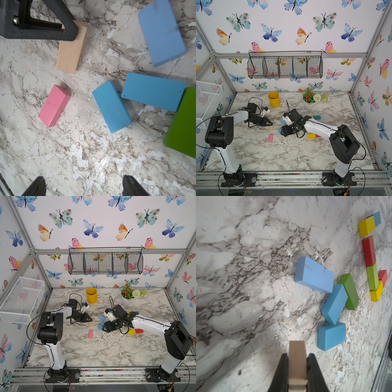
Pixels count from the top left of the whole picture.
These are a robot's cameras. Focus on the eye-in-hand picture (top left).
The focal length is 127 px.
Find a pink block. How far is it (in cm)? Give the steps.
Location: (55, 105)
Endpoints: (44, 123), (63, 88)
Size in pixels = √((63 - 44)² + (123 - 88)²) = 40 px
True size ≈ 6.3 cm
Distance from the camera = focal length × true size / size in pixels = 127 × 6.3 / 40 = 20.0 cm
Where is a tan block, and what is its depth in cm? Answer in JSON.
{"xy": [70, 51], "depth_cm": 16.0}
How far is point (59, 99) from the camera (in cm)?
19.6
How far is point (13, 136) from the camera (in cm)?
27.5
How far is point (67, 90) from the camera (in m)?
0.207
